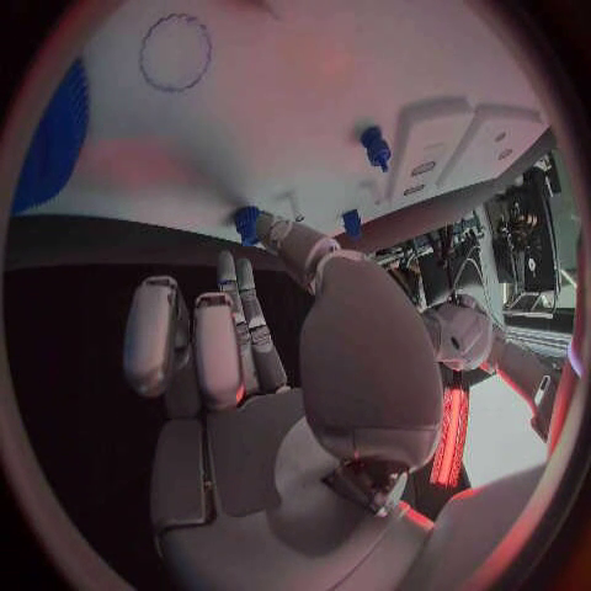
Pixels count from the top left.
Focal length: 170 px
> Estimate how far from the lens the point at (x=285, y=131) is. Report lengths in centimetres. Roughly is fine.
7 cm.
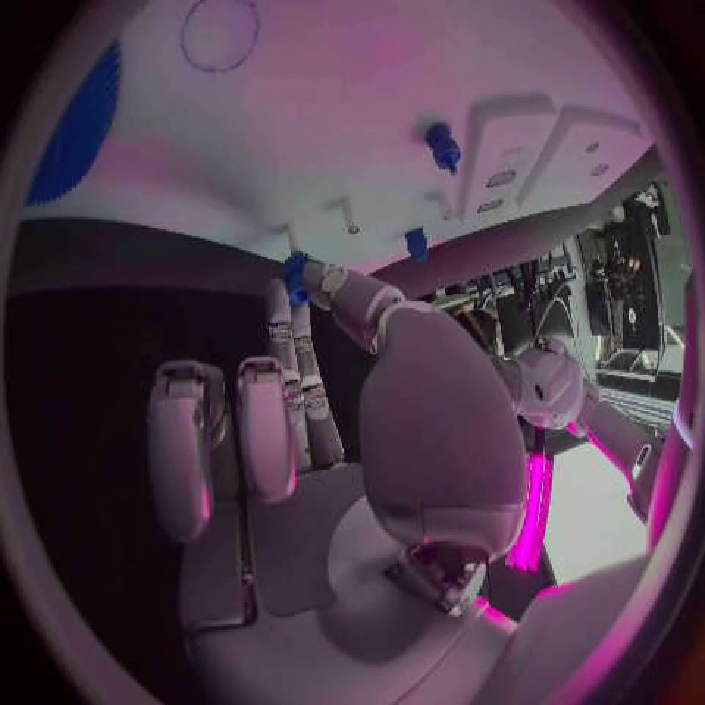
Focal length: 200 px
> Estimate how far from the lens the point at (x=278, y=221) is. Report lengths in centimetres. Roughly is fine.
12 cm.
